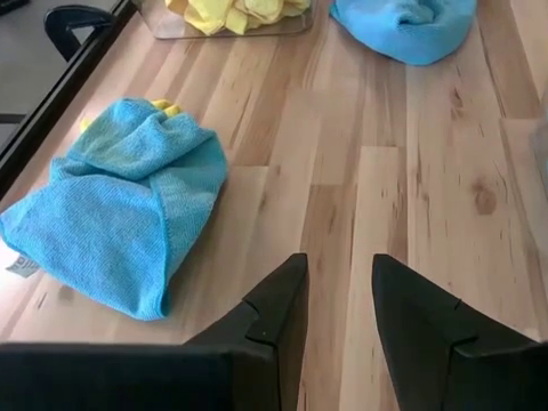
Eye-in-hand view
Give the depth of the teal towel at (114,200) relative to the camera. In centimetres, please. About 30.1 centimetres.
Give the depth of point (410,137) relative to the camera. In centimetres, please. About 35.4 centimetres.
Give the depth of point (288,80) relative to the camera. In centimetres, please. About 43.8 centimetres.
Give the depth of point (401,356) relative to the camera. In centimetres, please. About 7.9 centimetres.
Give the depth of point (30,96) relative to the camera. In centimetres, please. About 209.9 centimetres.
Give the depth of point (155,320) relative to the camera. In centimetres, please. About 29.6 centimetres.
